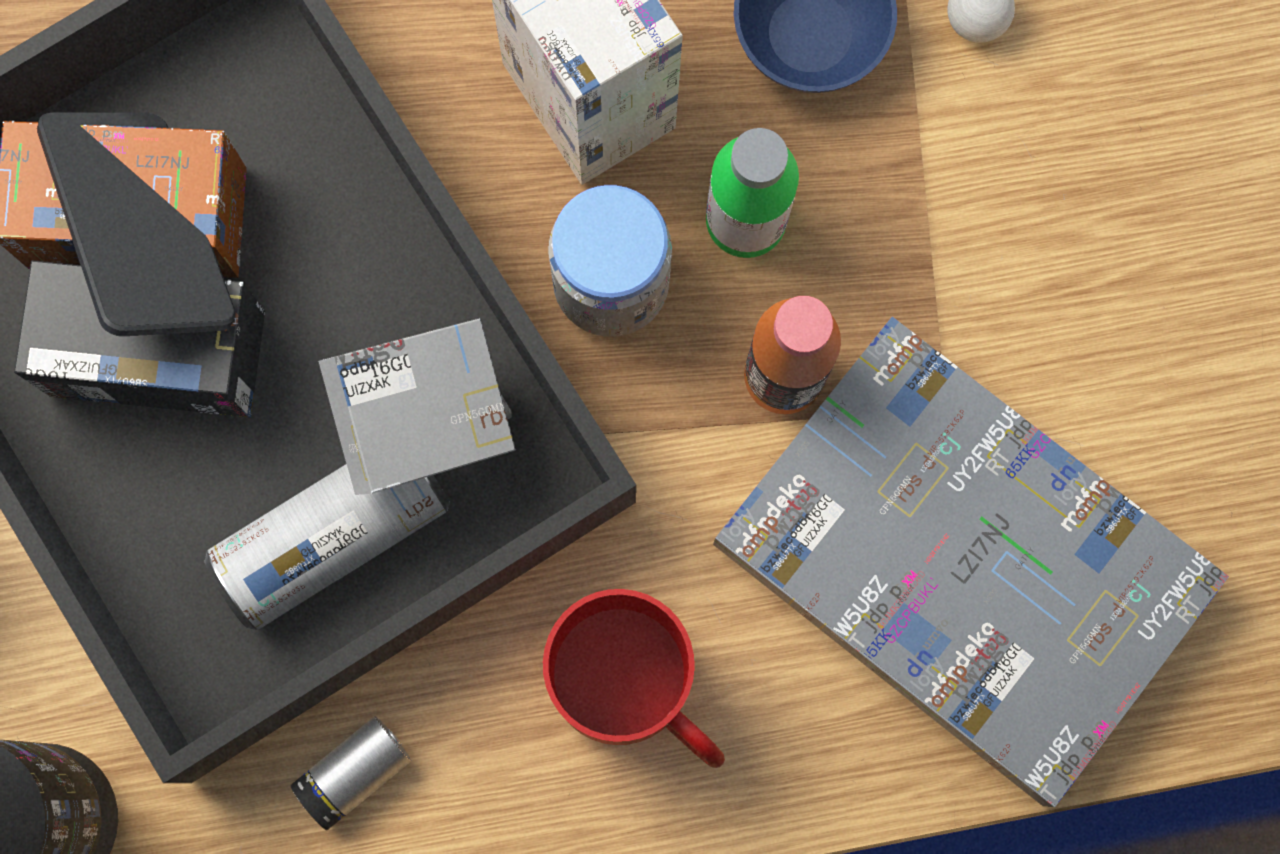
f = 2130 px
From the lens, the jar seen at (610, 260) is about 46 inches away.
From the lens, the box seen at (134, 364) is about 46 inches away.
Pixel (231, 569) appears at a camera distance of 46 inches.
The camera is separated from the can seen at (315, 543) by 47 inches.
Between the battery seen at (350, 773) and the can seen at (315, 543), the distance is 5 inches.
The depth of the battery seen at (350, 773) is 47 inches.
